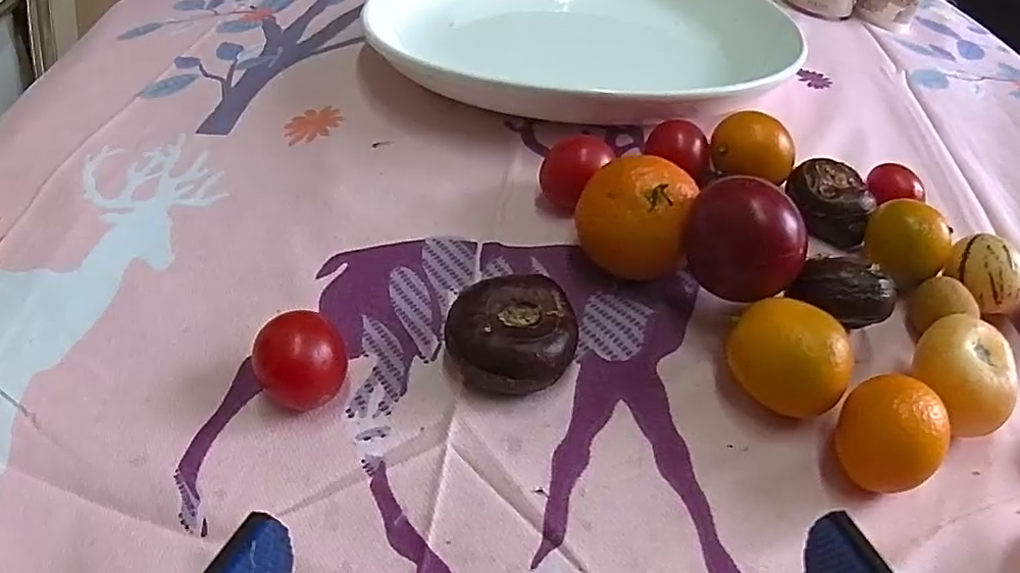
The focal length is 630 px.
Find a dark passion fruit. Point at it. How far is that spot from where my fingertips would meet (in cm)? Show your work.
Where the fingertips would meet: pixel (545, 509), depth ≈ 13.1 cm
Dark passion fruit: pixel (513, 332), depth ≈ 18.6 cm
Forward = object depth - fingertip depth = 18.6 - 13.1 = 5.5 cm
Right of the fingertips ≈ -1.0 cm
Down from the fingertips ≈ -3.9 cm
Straight-line distance = sqrt(forward^2 + right^2 + down^2) = sqrt(5.5^2 + (-1.0)^2 + (-3.9)^2) = 6.8 cm
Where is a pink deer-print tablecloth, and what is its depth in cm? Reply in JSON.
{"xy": [78, 287], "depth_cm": 21.4}
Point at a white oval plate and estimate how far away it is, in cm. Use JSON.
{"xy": [588, 32], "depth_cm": 35.7}
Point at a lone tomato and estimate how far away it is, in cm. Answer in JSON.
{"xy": [299, 358], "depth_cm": 17.4}
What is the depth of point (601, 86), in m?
0.310
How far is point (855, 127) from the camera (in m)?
0.314
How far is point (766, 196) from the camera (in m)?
0.187
